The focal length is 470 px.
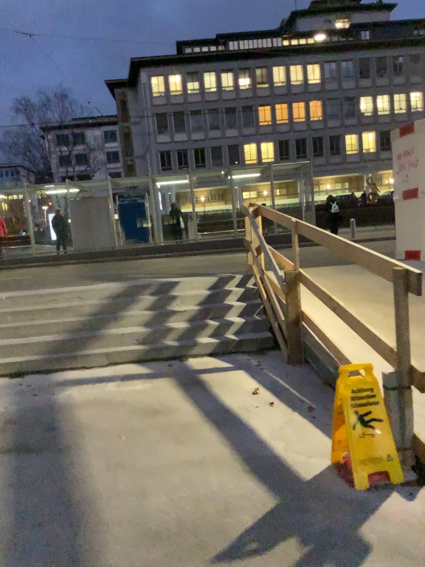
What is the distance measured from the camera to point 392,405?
2662 millimetres

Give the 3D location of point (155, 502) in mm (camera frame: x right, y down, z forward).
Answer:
(-304, 1212, 2521)

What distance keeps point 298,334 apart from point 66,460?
264 cm

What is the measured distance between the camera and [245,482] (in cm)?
265

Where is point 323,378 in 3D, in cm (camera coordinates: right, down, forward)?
(102, 93, 430)

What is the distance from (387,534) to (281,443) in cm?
108

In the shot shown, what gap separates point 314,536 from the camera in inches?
83.1

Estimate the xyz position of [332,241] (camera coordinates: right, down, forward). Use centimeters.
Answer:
(91, -27, 352)

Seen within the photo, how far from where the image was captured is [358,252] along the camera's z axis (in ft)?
10.4

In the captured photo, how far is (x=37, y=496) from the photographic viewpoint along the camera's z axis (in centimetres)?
270

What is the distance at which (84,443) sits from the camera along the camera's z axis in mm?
3406

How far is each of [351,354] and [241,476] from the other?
5.79ft

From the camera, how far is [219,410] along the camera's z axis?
12.7ft

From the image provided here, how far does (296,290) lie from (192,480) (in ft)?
8.45

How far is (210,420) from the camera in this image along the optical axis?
3.64 metres

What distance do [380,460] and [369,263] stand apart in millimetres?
1152

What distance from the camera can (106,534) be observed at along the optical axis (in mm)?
2285
